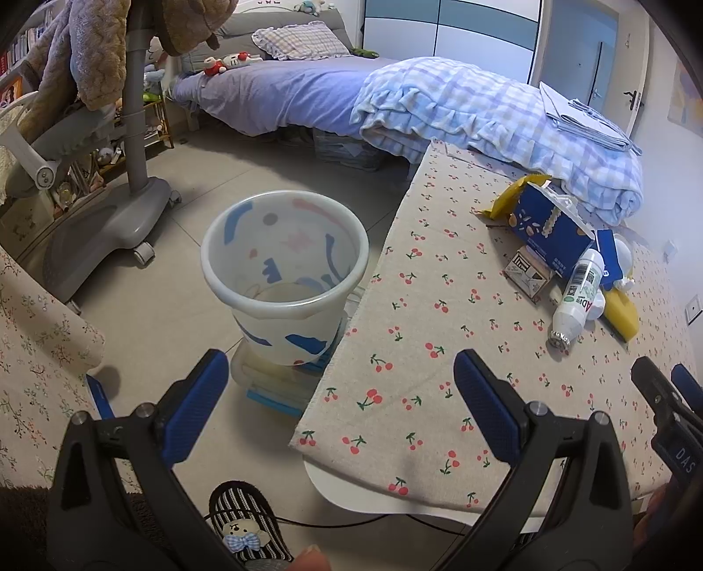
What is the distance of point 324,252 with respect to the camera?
15.74 inches

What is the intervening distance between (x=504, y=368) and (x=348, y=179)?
890 millimetres

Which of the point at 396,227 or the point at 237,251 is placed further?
the point at 237,251

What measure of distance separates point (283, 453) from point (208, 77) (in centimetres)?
148.5

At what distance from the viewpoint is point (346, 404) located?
0.173 meters

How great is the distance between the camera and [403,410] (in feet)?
0.562

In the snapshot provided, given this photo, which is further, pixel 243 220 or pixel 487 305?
pixel 243 220

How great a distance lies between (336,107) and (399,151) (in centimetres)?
23.2

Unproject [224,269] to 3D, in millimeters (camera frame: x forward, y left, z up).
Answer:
(322, 147, 9)

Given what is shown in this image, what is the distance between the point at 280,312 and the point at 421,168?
0.335 m

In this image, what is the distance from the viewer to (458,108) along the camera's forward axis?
447mm

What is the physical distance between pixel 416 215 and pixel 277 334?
0.219m

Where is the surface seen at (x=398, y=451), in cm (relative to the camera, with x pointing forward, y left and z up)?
(15.0, -3.8, -11.6)

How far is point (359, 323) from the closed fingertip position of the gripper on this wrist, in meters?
0.090

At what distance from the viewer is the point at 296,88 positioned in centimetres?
72.3

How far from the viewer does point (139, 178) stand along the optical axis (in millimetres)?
679

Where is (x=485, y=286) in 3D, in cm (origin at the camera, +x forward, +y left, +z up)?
(25.2, -15.0, -1.0)

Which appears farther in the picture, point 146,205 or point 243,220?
point 146,205

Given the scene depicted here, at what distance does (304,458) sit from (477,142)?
571 millimetres

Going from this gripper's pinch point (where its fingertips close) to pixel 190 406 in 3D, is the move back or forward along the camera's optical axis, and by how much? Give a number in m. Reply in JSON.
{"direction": "back", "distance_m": 0.061}

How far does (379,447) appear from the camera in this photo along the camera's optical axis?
5.99 inches

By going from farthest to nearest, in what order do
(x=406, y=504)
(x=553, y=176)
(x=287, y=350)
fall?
(x=553, y=176)
(x=287, y=350)
(x=406, y=504)

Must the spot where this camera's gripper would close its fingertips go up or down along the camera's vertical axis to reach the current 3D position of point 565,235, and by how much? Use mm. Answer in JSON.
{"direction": "up", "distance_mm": 75}

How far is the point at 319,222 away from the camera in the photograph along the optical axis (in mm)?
364

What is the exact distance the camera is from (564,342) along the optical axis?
0.610 ft

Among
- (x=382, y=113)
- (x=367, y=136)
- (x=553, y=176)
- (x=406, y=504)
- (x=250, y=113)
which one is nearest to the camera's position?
(x=406, y=504)

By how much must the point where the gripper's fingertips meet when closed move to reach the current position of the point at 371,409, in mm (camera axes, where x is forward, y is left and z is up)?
(41, -22, -58)
